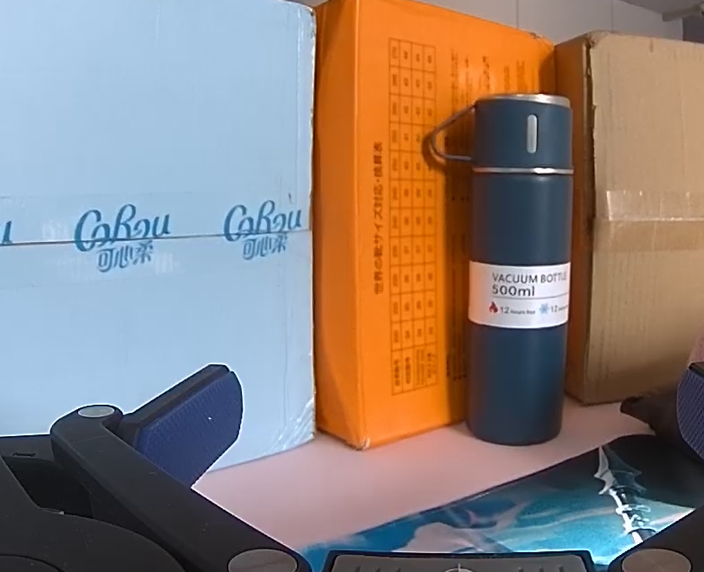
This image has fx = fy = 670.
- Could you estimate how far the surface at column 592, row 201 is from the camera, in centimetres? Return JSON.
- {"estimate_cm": 44.6}
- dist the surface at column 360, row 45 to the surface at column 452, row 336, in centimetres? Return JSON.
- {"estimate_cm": 19.8}
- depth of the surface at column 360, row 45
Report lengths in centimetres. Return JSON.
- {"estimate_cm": 38.2}
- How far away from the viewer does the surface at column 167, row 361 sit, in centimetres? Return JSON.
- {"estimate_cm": 35.1}
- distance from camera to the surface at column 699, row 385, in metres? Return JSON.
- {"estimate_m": 0.119}
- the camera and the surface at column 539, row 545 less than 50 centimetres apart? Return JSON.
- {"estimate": true}
